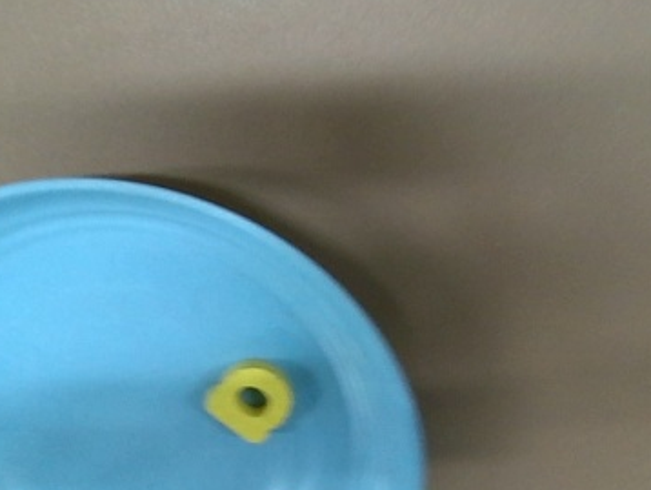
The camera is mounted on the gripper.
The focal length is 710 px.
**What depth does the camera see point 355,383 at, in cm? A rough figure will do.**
Approximately 22cm

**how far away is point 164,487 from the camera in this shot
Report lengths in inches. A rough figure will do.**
Approximately 9in

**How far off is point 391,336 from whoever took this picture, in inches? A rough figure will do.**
Approximately 9in

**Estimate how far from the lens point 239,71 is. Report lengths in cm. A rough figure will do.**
Approximately 21cm

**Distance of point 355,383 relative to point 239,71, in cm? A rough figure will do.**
Approximately 10cm

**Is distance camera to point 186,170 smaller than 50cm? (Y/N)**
Y

